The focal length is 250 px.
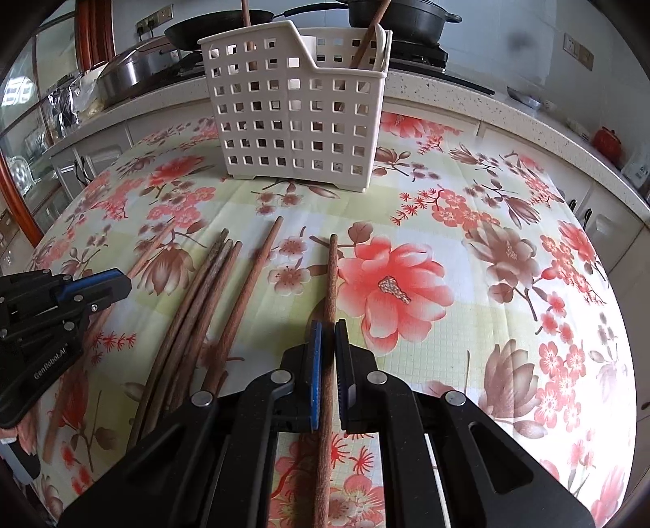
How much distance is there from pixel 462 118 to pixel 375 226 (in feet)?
0.86

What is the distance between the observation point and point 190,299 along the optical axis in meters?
0.14

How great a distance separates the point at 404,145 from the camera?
29.4cm

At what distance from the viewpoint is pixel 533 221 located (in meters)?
0.21

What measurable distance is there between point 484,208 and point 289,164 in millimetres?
194

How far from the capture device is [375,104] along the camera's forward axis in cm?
14.8

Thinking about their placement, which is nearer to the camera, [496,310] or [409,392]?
[409,392]

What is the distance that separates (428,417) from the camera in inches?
2.62

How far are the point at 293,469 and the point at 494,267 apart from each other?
189 millimetres

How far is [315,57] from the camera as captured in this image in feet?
0.58

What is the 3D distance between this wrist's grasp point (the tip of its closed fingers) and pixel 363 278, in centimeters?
4.7

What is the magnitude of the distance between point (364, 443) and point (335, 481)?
0.078 feet

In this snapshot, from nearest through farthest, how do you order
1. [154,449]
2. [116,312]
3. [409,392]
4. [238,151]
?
[154,449] < [409,392] < [116,312] < [238,151]

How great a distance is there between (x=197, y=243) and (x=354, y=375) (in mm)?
155

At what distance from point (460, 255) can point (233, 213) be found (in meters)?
0.18

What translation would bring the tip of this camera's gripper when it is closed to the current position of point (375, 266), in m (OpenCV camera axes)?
(0.031, -0.038, 0.034)

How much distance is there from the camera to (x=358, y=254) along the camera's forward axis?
6.67 inches

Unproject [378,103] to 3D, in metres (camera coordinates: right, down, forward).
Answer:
(0.037, -0.117, 0.147)

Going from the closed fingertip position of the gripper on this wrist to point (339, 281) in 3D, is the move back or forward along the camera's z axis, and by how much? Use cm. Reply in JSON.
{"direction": "forward", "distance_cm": 2.6}

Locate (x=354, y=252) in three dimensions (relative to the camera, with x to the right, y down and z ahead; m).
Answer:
(0.019, -0.011, 0.170)

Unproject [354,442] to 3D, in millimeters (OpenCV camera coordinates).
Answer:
(13, 81, 97)

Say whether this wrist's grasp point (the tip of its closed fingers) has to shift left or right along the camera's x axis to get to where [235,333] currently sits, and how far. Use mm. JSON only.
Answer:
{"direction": "left", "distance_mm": 52}

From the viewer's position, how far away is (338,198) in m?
0.21

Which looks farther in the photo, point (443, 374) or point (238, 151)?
point (238, 151)

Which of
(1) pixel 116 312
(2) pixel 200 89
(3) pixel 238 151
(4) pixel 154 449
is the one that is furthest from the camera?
(2) pixel 200 89

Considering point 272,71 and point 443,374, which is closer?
point 443,374

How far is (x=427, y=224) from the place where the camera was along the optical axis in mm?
192
